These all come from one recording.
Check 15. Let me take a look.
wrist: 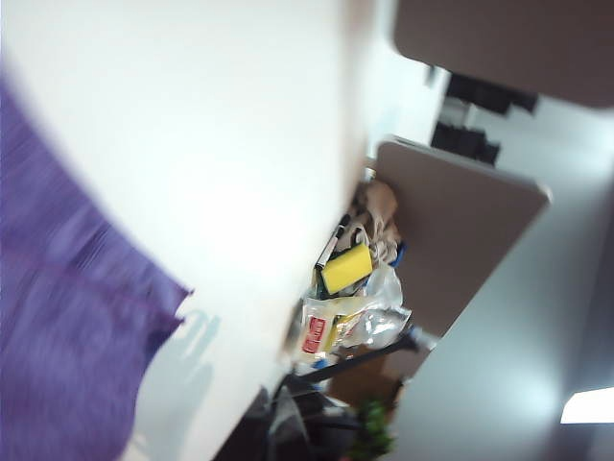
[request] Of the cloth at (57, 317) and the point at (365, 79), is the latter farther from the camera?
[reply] yes
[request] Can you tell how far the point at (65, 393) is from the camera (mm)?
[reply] 284 mm
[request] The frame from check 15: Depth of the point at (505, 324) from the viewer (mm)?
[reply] 4859 mm
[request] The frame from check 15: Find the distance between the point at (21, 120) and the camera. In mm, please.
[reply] 192 mm
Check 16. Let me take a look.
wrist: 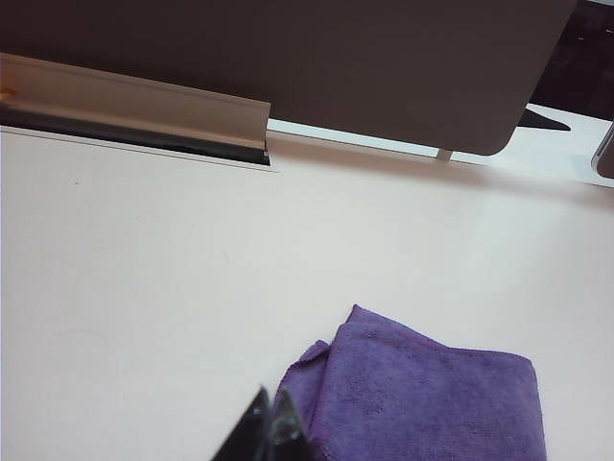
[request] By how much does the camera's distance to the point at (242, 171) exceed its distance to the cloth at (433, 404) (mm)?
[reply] 257 mm
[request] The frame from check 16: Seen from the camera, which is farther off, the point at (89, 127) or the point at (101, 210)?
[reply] the point at (89, 127)
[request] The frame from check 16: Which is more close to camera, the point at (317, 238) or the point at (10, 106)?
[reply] the point at (317, 238)
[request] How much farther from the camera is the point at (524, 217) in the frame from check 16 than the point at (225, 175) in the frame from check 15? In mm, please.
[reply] 223 mm
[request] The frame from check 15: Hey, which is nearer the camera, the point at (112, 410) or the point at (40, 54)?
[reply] the point at (40, 54)
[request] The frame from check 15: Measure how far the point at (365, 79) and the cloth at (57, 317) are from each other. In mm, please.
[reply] 543 mm
